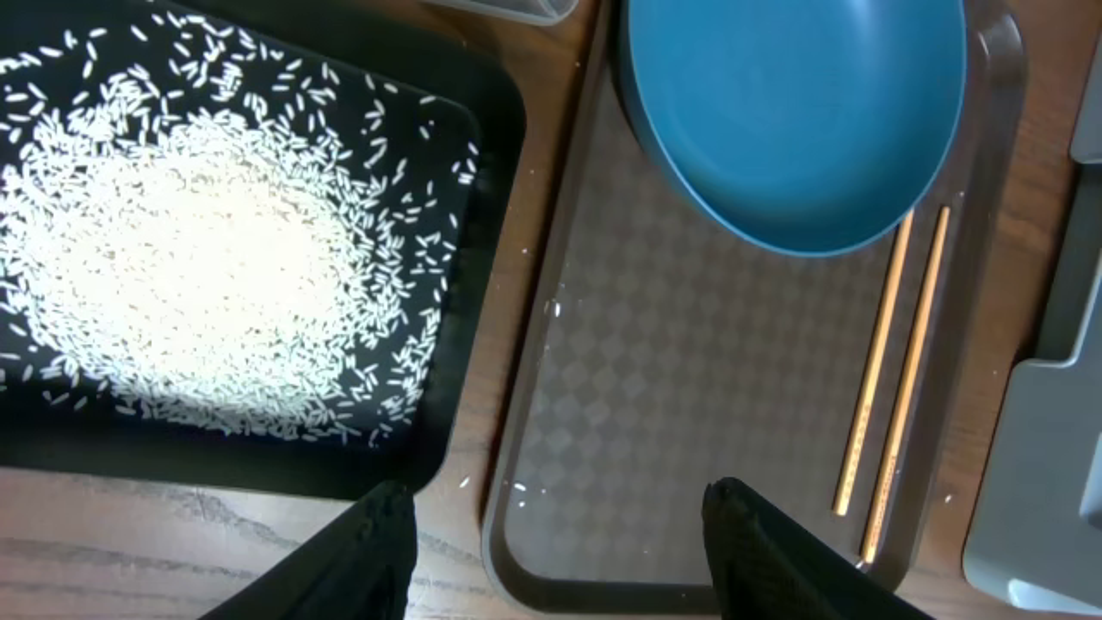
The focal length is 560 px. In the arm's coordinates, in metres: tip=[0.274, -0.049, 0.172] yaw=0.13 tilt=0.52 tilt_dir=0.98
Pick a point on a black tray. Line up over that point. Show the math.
Black tray: at (90, 441)
Going straight down, the gripper lands at: (418, 355)
Error right in the picture ≈ -0.124 m
Error up in the picture ≈ -0.026 m
Picture right, in the arm's axes = (cos(yaw), sin(yaw)) = (cos(0.13), sin(0.13)) = (0.992, 0.130)
Picture up, in the arm's axes = (-sin(yaw), cos(yaw)) = (-0.130, 0.992)
Move = error right * picture right + error up * picture up = -0.124 * (0.992, 0.130) + (-0.026) * (-0.130, 0.992) = (-0.120, -0.042) m
Target = tip + move = (0.274, -0.049) + (-0.120, -0.042) = (0.154, -0.091) m
Length of the move = sqrt((-0.120)^2 + (-0.042)^2) = 0.127 m
Lined up to begin with (within 0.02 m)? 0.127 >= 0.02, so no
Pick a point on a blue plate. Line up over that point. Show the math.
Blue plate: at (794, 95)
Going straight down, the gripper lands at: (418, 355)
Error right in the picture ≈ 0.208 m
Error up in the picture ≈ 0.141 m
Picture right, in the arm's axes = (cos(yaw), sin(yaw)) = (cos(0.13), sin(0.13)) = (0.992, 0.130)
Picture up, in the arm's axes = (-sin(yaw), cos(yaw)) = (-0.130, 0.992)
Move = error right * picture right + error up * picture up = 0.208 * (0.992, 0.130) + 0.141 * (-0.130, 0.992) = (0.188, 0.167) m
Target = tip + move = (0.274, -0.049) + (0.188, 0.167) = (0.462, 0.118) m
Length of the move = sqrt(0.188^2 + 0.167^2) = 0.251 m
Lined up to begin with (within 0.02 m)? 0.251 >= 0.02, so no
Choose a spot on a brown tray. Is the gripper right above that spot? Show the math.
Brown tray: at (694, 355)
Going straight down, the gripper lands at: (418, 355)
Error right in the picture ≈ 0.151 m
Error up in the picture ≈ -0.006 m
Picture right, in the arm's axes = (cos(yaw), sin(yaw)) = (cos(0.13), sin(0.13)) = (0.992, 0.130)
Picture up, in the arm's axes = (-sin(yaw), cos(yaw)) = (-0.130, 0.992)
Move = error right * picture right + error up * picture up = 0.151 * (0.992, 0.130) + (-0.006) * (-0.130, 0.992) = (0.151, 0.014) m
Target = tip + move = (0.274, -0.049) + (0.151, 0.014) = (0.425, -0.035) m
Length of the move = sqrt(0.151^2 + 0.014^2) = 0.152 m
Lined up (within 0.02 m)? 0.152 >= 0.02, so no
